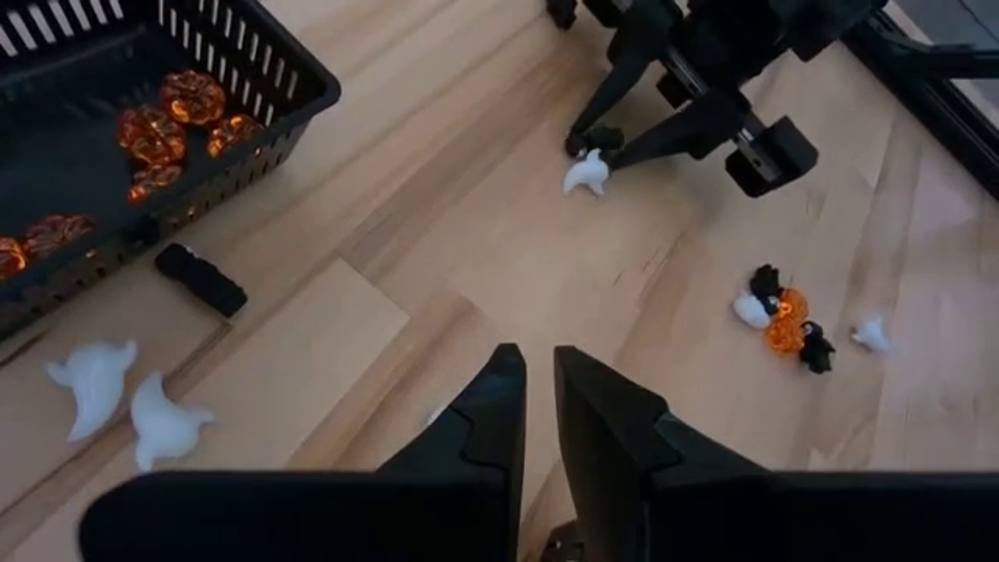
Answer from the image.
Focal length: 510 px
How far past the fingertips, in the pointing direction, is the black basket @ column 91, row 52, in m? 0.130 metres
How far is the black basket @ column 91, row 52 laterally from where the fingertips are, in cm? 18.0 centimetres to the left
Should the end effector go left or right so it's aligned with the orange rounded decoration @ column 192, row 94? left
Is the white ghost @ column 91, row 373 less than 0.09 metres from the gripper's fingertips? no
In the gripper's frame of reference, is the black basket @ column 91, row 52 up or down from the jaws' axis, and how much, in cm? 7.5 centimetres up
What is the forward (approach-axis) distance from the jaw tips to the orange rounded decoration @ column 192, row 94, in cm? 12.7 centimetres
